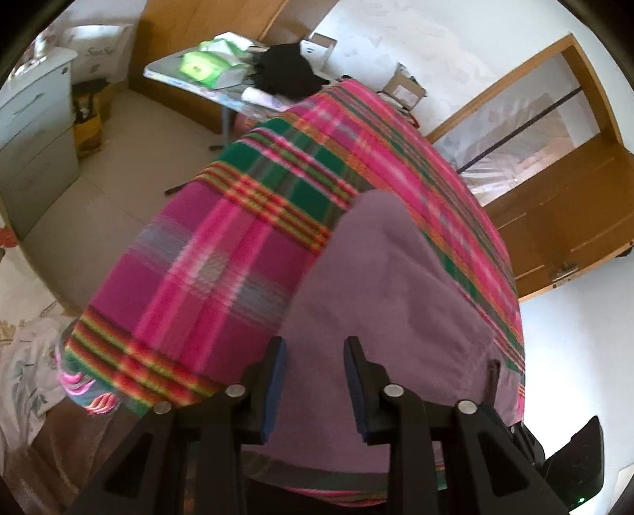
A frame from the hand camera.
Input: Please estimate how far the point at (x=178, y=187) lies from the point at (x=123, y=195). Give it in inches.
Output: 9.4 inches
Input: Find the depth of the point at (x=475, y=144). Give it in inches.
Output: 54.5 inches
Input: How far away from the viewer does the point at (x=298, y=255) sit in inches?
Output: 7.0 inches
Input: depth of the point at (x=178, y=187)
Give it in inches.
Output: 34.6 inches
